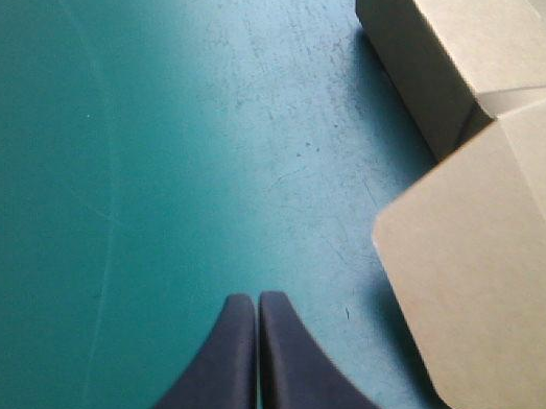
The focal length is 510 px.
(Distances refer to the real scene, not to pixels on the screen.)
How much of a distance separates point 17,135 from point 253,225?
0.253m

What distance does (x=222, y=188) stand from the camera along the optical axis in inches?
17.02

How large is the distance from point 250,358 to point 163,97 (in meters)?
0.425

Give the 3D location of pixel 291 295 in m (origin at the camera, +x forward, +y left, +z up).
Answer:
(0.383, -0.014, -0.068)

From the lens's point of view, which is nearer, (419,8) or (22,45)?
(419,8)

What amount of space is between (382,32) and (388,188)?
0.437ft

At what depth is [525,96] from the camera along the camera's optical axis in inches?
12.76

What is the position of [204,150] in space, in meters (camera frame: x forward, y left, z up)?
(0.451, 0.061, 0.047)

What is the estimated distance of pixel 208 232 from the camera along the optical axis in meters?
0.415

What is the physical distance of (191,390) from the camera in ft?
0.256

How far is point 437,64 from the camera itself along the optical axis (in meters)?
0.358

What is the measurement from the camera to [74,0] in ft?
1.843

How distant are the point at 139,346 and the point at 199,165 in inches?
6.21

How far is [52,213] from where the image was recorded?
1.444 feet

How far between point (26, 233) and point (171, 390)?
405 mm

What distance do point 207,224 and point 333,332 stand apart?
131mm

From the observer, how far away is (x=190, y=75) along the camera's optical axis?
493 millimetres

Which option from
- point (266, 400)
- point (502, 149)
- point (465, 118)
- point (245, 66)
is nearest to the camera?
point (266, 400)

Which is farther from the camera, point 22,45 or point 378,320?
point 22,45

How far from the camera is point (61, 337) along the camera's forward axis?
39.0 cm

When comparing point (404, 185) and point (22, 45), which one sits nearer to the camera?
point (404, 185)

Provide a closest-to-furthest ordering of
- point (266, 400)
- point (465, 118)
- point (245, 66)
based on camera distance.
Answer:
point (266, 400), point (465, 118), point (245, 66)

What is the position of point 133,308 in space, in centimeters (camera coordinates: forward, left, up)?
(39.3, 10.7, -8.0)
